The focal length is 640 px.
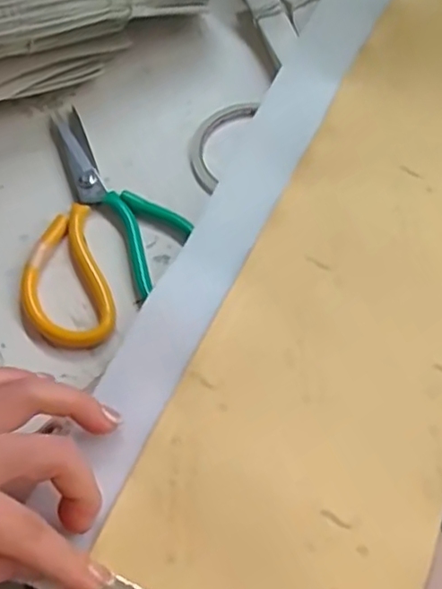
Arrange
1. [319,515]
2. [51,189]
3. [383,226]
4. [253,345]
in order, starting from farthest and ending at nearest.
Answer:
[51,189]
[383,226]
[253,345]
[319,515]

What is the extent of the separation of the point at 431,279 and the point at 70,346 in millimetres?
222

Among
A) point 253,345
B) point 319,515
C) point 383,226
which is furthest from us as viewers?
point 383,226

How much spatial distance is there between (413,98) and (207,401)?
0.255 metres

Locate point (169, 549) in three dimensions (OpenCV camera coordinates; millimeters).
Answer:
(-23, 119, 308)

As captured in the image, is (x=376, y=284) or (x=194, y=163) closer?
(x=376, y=284)

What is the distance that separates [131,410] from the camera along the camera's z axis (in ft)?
1.119

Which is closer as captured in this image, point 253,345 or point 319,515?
point 319,515

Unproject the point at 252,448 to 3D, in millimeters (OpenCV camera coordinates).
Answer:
(17, 79, 330)

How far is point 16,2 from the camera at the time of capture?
0.430 metres

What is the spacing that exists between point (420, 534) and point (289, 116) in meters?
0.262

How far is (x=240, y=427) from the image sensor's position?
336 millimetres

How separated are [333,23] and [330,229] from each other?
149mm

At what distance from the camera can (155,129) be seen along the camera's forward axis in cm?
52.6

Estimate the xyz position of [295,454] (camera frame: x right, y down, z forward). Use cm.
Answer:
(3.9, 8.2, 32.7)

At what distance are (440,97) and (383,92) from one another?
45mm

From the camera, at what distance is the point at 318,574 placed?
0.969 feet

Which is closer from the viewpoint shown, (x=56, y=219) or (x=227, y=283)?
(x=227, y=283)

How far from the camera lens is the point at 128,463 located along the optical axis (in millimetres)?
333

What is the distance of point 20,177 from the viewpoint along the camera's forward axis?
467 mm

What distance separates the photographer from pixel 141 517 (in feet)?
1.040

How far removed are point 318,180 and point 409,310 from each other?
0.339ft

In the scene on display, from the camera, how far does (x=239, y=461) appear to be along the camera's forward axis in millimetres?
328
